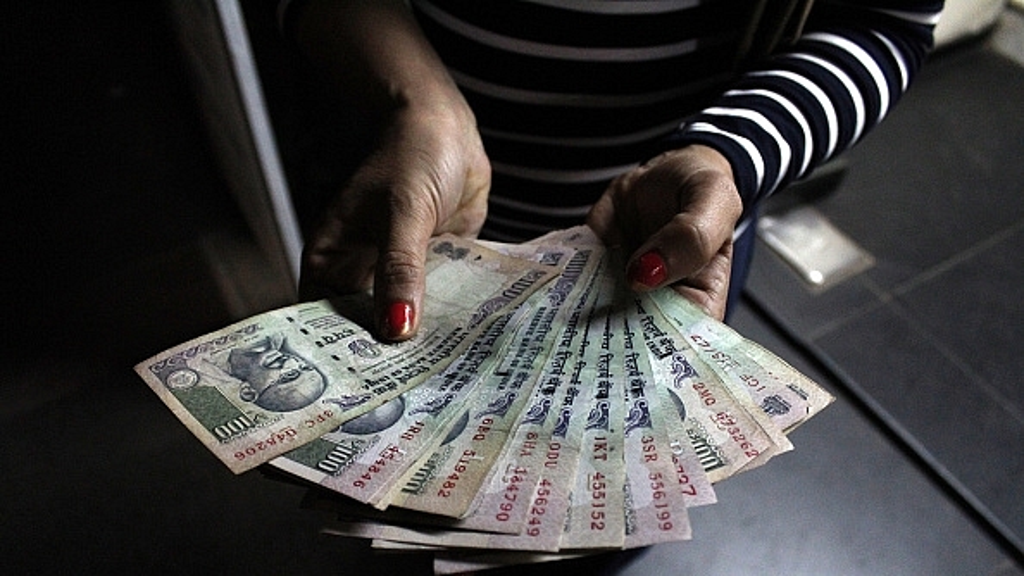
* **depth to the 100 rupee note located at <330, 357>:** 16 in
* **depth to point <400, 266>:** 15 in
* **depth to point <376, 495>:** 14 in
